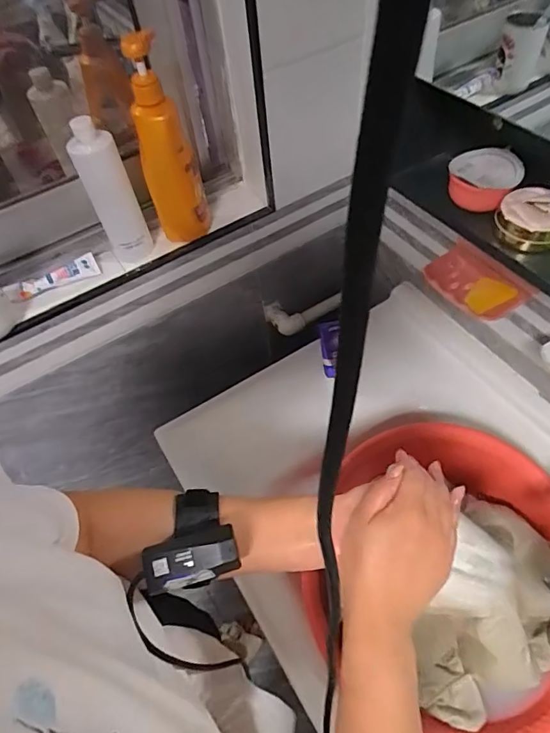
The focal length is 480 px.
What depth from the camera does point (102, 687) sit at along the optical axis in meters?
0.29

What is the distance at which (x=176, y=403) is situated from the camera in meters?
1.02

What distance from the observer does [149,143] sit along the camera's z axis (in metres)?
0.69

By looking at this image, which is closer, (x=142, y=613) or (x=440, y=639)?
(x=142, y=613)

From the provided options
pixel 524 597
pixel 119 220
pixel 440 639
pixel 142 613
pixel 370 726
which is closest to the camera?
pixel 370 726

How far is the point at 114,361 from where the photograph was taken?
33.59 inches

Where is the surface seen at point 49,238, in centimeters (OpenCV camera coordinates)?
(-38.3, -21.8, 81.8)

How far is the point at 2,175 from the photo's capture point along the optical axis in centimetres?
132.1

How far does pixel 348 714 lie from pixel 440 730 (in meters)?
0.33

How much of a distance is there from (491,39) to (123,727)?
1408 millimetres

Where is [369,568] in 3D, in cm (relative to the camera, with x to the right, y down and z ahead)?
(6.9, 14.7, 35.2)

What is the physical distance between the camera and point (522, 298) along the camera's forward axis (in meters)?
0.63

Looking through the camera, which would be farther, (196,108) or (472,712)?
(196,108)

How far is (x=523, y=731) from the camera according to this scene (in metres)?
0.54

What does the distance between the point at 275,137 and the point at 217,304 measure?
32.0 centimetres

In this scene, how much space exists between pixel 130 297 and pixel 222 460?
0.30 meters

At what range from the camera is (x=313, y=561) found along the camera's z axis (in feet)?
1.32

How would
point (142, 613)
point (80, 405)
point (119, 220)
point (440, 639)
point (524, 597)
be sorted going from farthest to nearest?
1. point (80, 405)
2. point (119, 220)
3. point (524, 597)
4. point (440, 639)
5. point (142, 613)

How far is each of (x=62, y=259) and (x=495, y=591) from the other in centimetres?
73.0

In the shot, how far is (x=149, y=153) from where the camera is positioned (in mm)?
702

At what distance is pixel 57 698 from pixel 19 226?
74.6 cm

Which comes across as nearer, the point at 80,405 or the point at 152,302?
the point at 152,302

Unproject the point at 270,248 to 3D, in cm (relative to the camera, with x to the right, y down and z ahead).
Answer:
(-0.8, -21.8, 89.0)
